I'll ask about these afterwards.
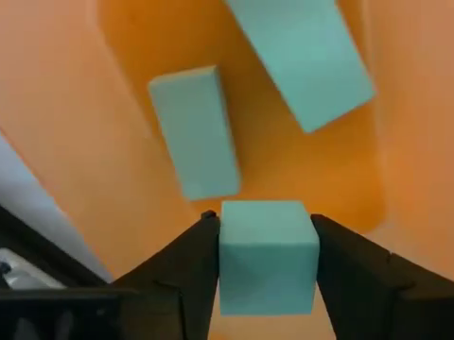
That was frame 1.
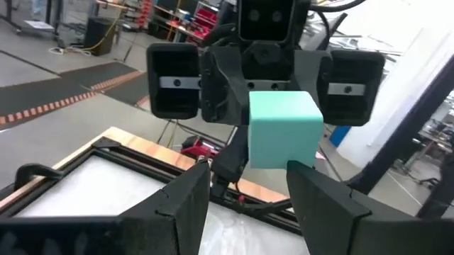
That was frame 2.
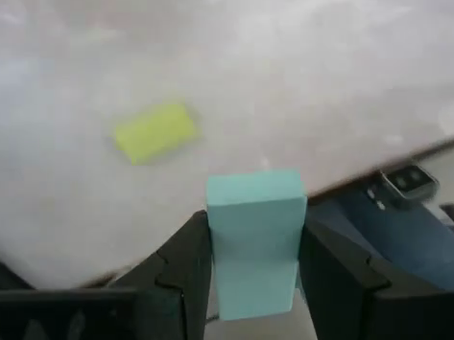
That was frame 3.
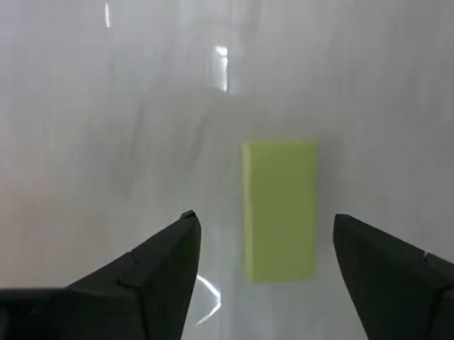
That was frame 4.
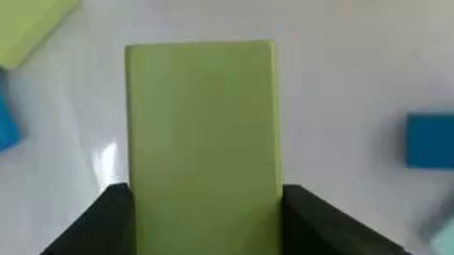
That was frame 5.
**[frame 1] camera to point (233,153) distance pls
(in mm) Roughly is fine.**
about 143 millimetres

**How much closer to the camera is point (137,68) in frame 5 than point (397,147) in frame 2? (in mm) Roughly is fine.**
438 millimetres

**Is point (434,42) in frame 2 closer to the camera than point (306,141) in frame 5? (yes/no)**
no

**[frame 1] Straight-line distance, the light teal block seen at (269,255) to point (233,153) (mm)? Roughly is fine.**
about 65 millimetres

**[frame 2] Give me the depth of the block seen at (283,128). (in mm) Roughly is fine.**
about 93 millimetres

